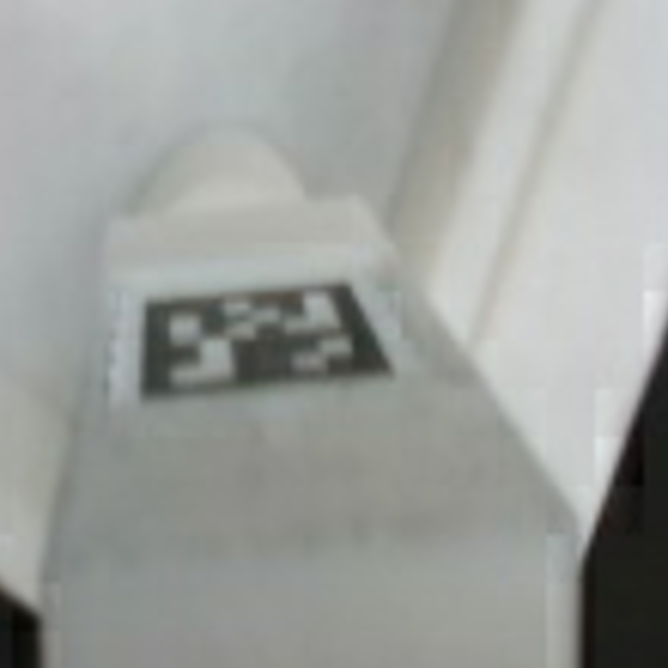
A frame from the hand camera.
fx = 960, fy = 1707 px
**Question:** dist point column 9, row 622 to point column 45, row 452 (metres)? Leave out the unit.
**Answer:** 0.024

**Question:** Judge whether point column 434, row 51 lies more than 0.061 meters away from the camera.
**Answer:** yes

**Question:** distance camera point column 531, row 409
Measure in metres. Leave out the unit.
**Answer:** 0.129

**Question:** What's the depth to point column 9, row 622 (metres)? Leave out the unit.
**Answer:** 0.150

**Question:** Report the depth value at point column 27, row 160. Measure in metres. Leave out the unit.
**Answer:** 0.140

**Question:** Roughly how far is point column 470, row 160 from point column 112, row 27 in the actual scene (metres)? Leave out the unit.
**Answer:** 0.054

